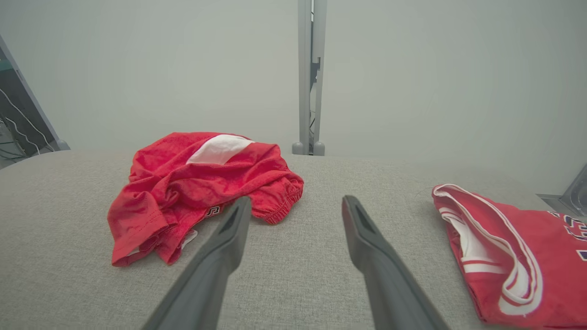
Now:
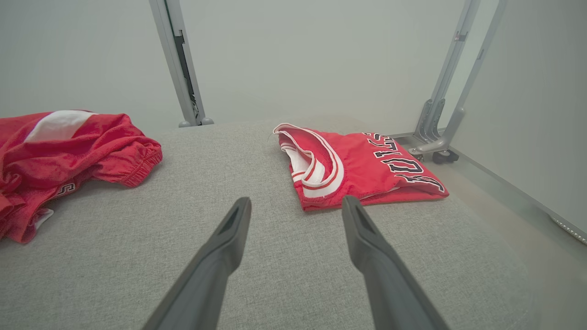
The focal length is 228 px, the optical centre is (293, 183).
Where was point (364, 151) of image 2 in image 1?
[562, 245]
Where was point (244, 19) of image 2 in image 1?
[384, 49]
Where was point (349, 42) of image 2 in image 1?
[502, 80]
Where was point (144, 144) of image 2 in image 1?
[290, 180]
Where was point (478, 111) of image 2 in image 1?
out of view
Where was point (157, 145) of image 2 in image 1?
[301, 182]
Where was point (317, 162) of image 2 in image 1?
[518, 263]
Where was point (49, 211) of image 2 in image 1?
[194, 233]
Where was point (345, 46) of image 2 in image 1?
[496, 84]
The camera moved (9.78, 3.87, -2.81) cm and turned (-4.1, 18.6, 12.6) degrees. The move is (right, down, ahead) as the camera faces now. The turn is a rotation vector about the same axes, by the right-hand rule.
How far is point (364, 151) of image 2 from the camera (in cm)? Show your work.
In image 1: (562, 245)
Lens distortion: too large to triangulate
Depth ≈ 32.5 cm
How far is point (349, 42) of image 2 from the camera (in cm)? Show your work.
In image 1: (502, 80)
Lens distortion: too large to triangulate
Depth ≈ 75.9 cm
